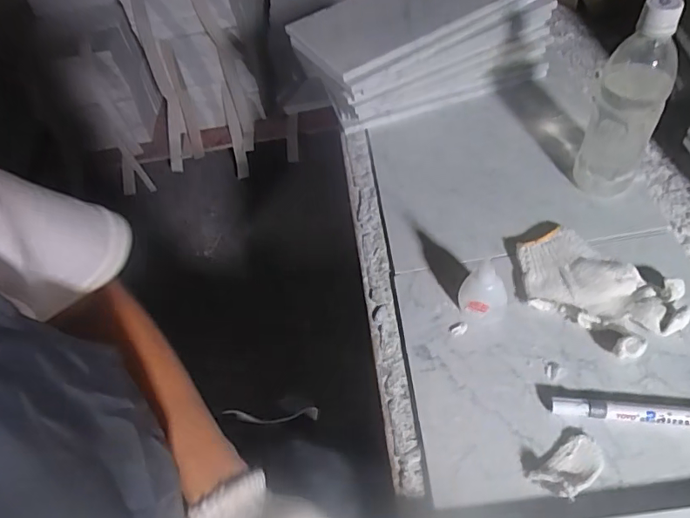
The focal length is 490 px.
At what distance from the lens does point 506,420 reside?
41.6 cm

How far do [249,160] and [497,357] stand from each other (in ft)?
4.656

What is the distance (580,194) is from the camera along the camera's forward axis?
54.9 cm

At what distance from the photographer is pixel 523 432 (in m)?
0.407

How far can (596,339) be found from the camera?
44.0 cm

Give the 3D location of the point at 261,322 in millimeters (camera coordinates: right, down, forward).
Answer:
(-280, 215, 1684)

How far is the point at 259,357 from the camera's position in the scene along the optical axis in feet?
5.447

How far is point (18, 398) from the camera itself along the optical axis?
0.202m

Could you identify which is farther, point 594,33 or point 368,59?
point 594,33

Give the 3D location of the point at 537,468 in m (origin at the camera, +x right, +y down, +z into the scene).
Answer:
(0.157, 0.170, 0.385)

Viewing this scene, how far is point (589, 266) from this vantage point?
0.475m

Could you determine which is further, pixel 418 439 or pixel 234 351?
pixel 234 351

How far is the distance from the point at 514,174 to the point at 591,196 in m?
0.094

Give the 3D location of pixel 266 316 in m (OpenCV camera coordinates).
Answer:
(-0.266, 0.197, 1.687)

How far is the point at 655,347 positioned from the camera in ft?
1.417

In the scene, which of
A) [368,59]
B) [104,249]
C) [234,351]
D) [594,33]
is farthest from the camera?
[234,351]

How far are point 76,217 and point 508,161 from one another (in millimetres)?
478

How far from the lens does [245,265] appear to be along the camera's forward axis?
5.574 feet

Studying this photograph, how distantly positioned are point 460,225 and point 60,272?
0.391 metres

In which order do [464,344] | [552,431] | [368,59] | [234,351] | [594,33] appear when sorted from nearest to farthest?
[552,431] < [464,344] < [368,59] < [594,33] < [234,351]

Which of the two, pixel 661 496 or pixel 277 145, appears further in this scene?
pixel 277 145

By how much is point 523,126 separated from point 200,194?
133.6cm

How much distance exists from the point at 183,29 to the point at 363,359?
1.190 m
